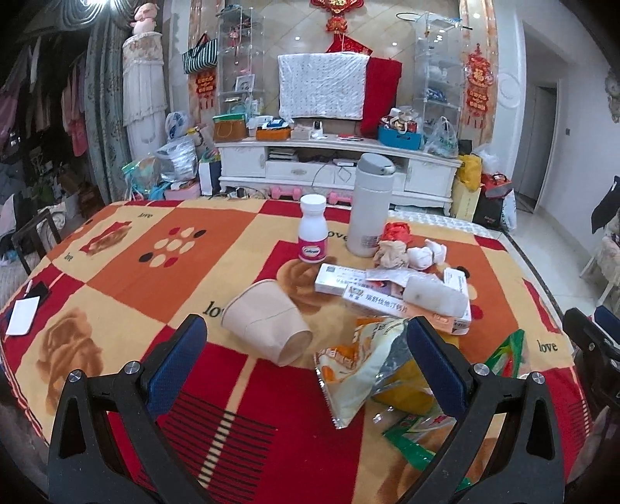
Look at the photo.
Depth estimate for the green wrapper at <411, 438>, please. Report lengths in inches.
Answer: Roughly 6.3 in
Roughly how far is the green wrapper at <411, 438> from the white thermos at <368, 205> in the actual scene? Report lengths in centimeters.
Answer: Roughly 32.5 cm
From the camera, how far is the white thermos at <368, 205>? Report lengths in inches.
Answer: Roughly 14.4 in
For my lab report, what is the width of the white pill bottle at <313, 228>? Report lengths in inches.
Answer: Roughly 1.8 in
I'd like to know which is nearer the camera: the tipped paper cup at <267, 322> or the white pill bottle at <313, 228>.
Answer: The tipped paper cup
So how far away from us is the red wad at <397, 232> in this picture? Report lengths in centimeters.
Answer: Roughly 41.3 cm
